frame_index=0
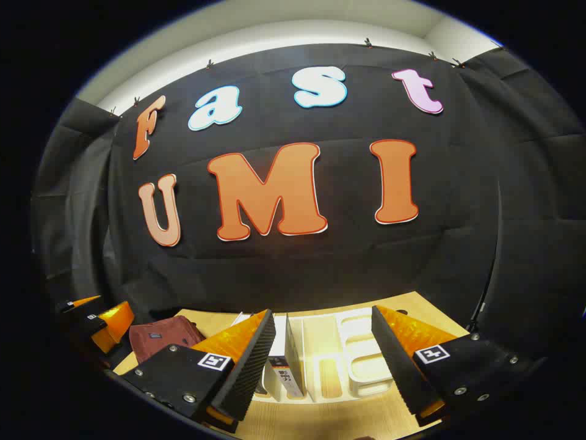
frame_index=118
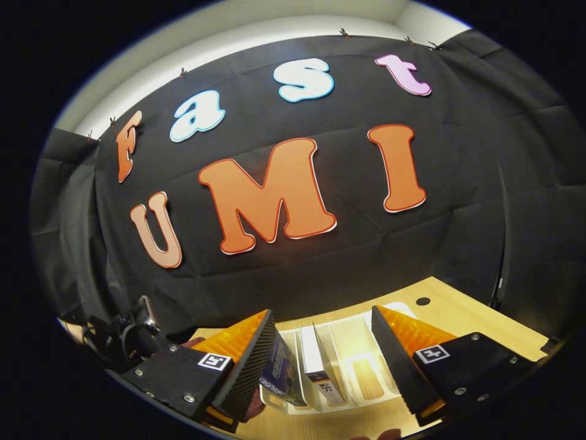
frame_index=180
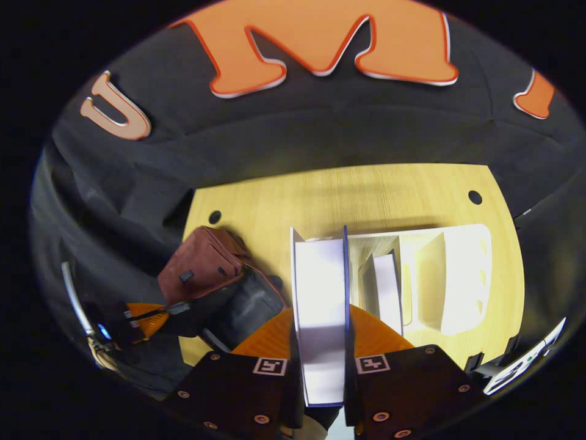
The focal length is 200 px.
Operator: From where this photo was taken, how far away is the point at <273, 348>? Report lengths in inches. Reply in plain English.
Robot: 3 inches.
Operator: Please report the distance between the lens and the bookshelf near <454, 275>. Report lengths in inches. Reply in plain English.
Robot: 9 inches.
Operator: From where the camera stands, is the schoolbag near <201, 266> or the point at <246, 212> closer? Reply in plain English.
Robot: The closer one is the schoolbag near <201, 266>.
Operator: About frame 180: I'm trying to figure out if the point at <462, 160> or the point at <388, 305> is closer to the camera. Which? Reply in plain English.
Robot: The point at <388, 305>, by the look of it.
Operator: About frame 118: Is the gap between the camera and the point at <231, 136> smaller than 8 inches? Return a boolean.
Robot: false
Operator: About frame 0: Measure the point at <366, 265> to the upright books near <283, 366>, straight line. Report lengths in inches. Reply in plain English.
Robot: That's roughly 19 inches.
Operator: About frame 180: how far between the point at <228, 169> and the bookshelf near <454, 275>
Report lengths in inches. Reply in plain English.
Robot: They're about 26 inches apart.
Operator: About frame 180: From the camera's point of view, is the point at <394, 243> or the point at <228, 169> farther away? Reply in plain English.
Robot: The point at <228, 169> sits farther back.
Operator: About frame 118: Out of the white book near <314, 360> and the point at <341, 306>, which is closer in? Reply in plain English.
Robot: the white book near <314, 360>
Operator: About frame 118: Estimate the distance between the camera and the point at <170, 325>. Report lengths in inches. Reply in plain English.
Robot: Close to 26 inches.
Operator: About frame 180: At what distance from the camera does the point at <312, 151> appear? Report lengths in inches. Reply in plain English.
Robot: That's 19 inches.
